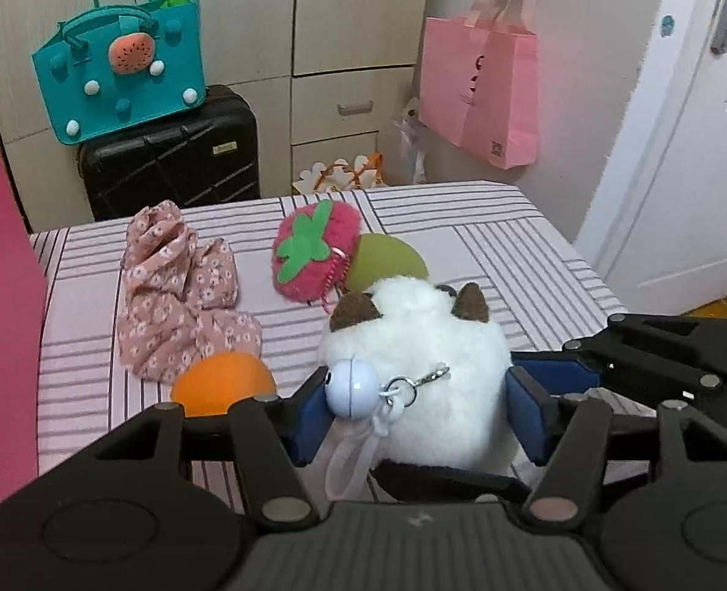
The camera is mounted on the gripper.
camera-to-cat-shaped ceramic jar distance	cat-shaped ceramic jar not visible
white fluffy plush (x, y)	x=417, y=364
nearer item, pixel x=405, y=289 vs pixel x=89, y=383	pixel x=405, y=289
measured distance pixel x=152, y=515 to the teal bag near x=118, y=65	75.8 centimeters
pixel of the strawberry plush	x=313, y=254
